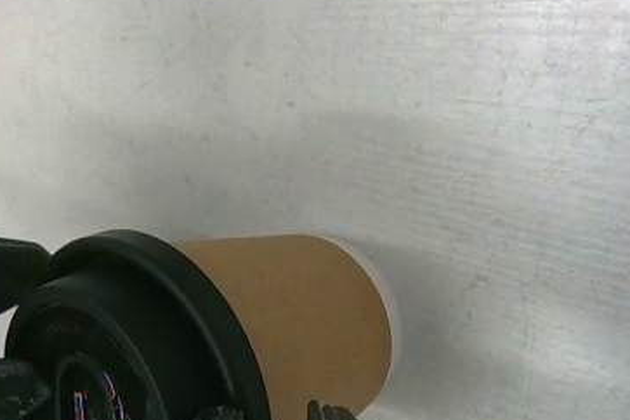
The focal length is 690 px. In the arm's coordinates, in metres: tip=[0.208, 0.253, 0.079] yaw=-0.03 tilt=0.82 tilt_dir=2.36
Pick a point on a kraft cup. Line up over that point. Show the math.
Kraft cup: at (311, 302)
Where the gripper would land: (269, 388)
Error right in the picture ~ -0.014 m, after correcting for the viewing angle (in raw pixels, the point is right of the landing spot)
Error up in the picture ~ 0.007 m
Picture right, in the arm's axes = (cos(yaw), sin(yaw)) = (cos(-0.03), sin(-0.03)) = (1.000, -0.030)
Picture up, in the arm's axes = (-sin(yaw), cos(yaw)) = (0.030, 1.000)
Move = error right * picture right + error up * picture up = -0.014 * (1.000, -0.030) + 0.007 * (0.030, 1.000) = (-0.014, 0.007) m
New position = tip + move = (0.208, 0.253) + (-0.014, 0.007) = (0.194, 0.260) m
Length of the move = sqrt((-0.014)**2 + 0.007**2) = 0.016 m
Lined up before moving (within 0.02 m)? 0.016 < 0.02, so yes
